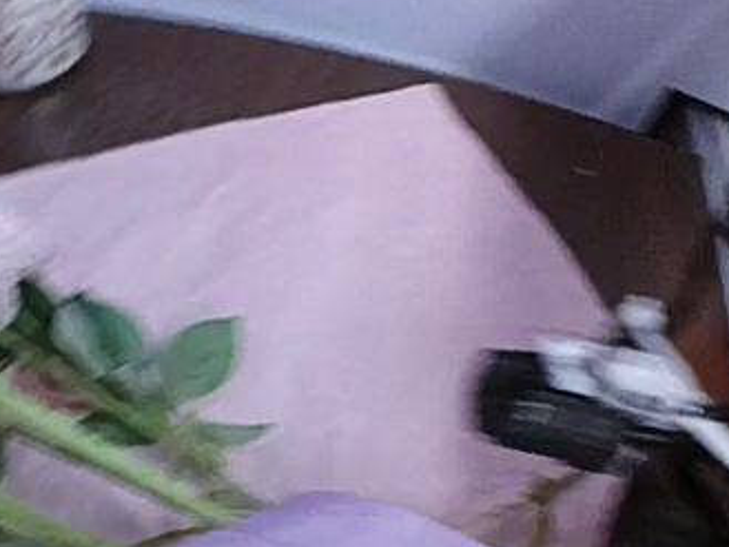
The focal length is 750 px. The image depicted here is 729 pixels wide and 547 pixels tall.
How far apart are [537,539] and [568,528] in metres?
0.017

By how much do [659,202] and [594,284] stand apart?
105mm

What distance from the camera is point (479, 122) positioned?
0.495m

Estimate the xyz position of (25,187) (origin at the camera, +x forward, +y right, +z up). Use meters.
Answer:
(0.390, -0.189, 0.053)

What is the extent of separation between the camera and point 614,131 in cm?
52.3

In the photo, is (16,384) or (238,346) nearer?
(16,384)

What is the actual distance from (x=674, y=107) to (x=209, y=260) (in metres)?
0.423

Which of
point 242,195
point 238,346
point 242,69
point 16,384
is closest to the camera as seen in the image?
point 16,384

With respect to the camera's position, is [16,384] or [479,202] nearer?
[16,384]

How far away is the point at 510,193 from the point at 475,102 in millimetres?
89

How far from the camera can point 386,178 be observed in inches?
17.33

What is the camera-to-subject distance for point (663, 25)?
0.545 meters

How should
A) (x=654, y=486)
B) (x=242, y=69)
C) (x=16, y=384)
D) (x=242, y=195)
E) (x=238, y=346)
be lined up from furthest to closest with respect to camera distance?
(x=242, y=69)
(x=242, y=195)
(x=238, y=346)
(x=16, y=384)
(x=654, y=486)

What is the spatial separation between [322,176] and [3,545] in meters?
0.272

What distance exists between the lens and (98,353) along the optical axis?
31.2 cm

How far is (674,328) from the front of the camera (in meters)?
0.415

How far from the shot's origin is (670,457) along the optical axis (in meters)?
0.238

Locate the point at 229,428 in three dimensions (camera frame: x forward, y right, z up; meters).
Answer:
(0.319, -0.059, -0.068)

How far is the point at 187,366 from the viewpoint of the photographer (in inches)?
12.99

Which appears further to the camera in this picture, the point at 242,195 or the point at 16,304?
the point at 242,195

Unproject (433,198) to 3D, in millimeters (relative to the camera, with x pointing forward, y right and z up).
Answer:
(437, 40, 44)

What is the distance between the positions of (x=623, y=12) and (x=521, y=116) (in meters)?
0.140

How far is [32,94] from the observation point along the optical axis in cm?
44.7
